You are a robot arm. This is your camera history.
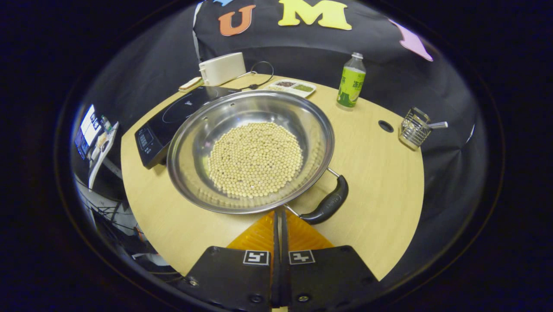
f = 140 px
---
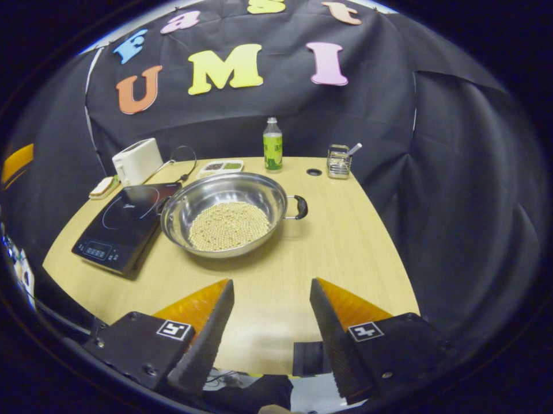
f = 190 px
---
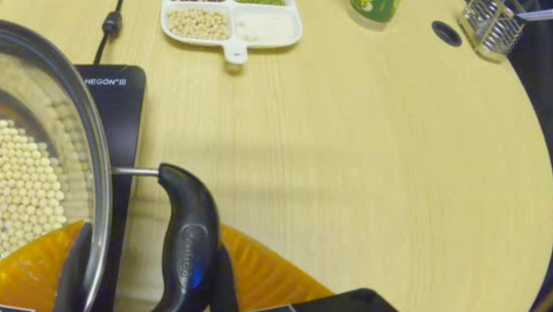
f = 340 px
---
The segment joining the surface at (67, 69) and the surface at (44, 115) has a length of 5.6 centimeters.
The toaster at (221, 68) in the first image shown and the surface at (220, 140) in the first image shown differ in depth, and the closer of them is the surface at (220, 140) in the first image shown.
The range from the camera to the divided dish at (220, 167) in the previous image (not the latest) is 65.5 centimeters.
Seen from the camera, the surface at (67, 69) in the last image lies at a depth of 12.4 centimeters.
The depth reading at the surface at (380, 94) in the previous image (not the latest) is 59.3 centimeters.
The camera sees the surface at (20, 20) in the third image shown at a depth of 27.1 centimeters.
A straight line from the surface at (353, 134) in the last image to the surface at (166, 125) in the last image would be 17.6 centimeters long.
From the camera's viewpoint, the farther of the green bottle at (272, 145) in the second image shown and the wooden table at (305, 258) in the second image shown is the green bottle.
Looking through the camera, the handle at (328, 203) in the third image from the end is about 14.5 centimeters away.
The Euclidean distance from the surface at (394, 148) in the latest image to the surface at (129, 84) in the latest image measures 25.4 centimeters.
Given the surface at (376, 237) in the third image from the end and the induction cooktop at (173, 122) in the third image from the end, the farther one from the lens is the induction cooktop at (173, 122) in the third image from the end.
